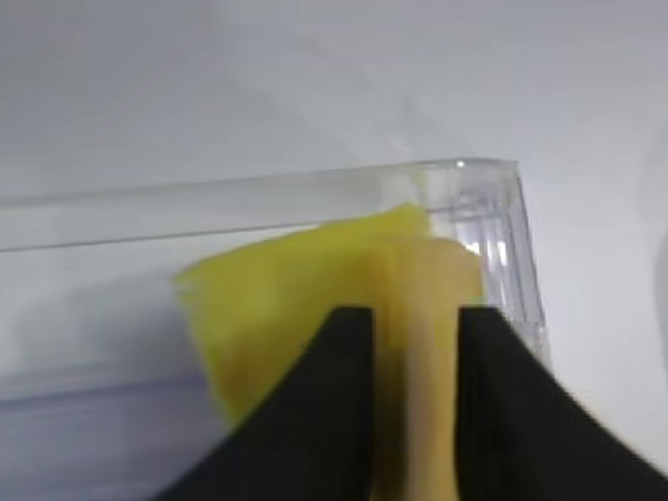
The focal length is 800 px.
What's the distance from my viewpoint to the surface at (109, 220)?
9 inches
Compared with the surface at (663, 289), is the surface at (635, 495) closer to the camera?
yes
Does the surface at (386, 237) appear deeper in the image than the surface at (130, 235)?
no
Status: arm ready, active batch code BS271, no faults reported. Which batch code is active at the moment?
The active batch code is BS271.
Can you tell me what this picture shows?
A blurry close-up shows two dark gripper fingers with a yellowish-orange item between them, above a flat yellow piece in a clear plastic container on a pale surface.
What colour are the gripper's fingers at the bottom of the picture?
Black
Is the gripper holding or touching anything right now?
It appears to have a blurry yellowish-orange item between its fingers, though I can't tell exactly what it is.
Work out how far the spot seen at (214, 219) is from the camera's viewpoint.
9 inches
